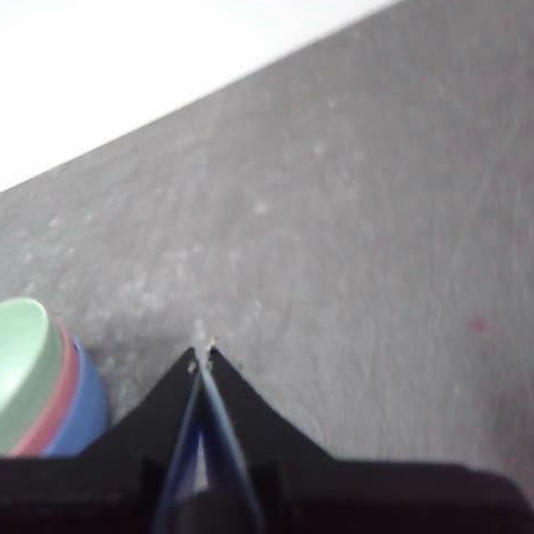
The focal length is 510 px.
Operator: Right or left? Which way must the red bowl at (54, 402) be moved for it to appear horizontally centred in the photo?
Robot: right
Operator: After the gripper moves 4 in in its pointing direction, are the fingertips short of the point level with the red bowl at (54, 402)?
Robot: Yes.
